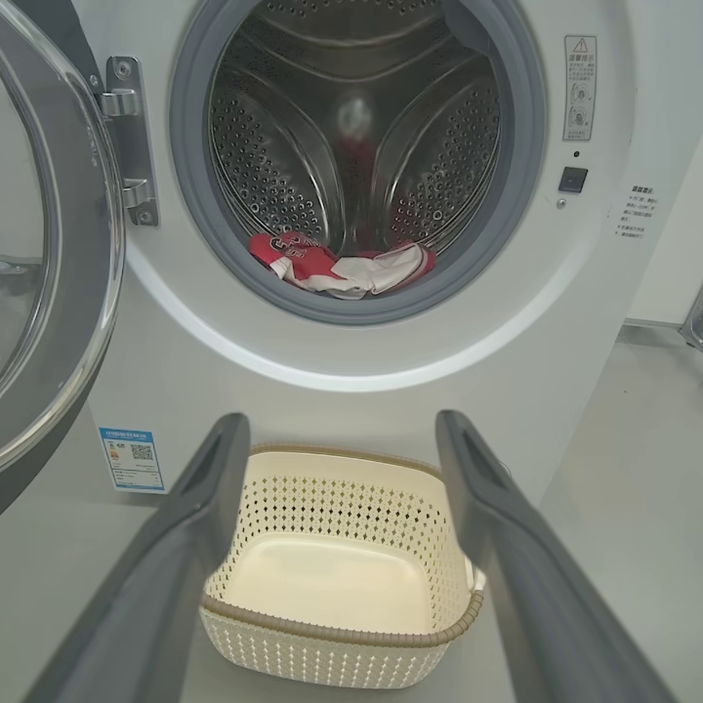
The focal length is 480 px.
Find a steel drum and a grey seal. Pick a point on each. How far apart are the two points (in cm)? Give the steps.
Steel drum: pixel (354, 126), depth ≈ 66.7 cm
Grey seal: pixel (384, 310), depth ≈ 46.8 cm
Difference in the image plane ≈ 28.4 cm
Depth difference = 66.7 - 46.8 = 19.9 cm
Straight-line distance = sqrt(difference in the image plane^2 + depth difference^2) = sqrt(28.4^2 + 19.9^2) = 34.7 cm
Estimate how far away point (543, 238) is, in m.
0.423
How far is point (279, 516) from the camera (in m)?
0.567
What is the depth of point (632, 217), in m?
0.399
